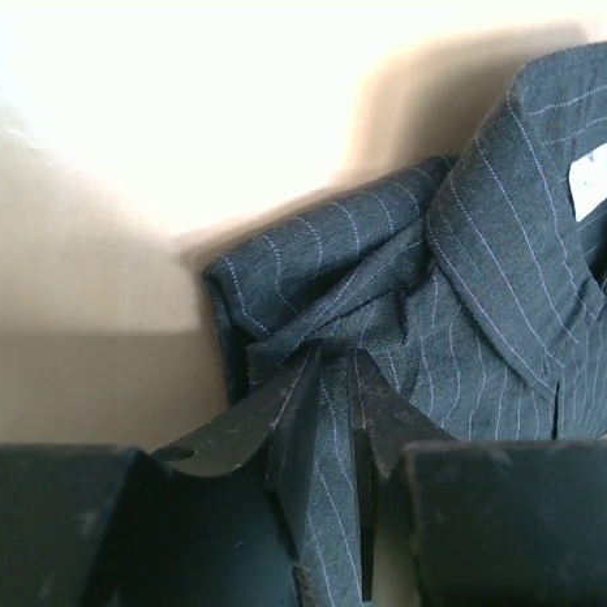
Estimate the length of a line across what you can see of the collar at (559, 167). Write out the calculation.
Physical span ≈ 11.0 cm
Edges: (505, 357), (595, 45)
Span in pixels = sqrt((595 - 505)^2 + (357 - 45)^2) = 325 px
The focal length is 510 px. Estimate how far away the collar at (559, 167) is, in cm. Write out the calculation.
Distance from the camera = focal length * physical span / span in pixels = 510 * 11.0 / 325 = 17.3 cm
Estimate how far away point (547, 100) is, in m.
0.159
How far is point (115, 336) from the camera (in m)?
0.113
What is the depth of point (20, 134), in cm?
8.9
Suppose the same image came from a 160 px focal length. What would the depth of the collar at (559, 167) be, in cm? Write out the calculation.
Distance from the camera = focal length * physical span / span in pixels = 160 * 11.0 / 325 = 5.4 cm
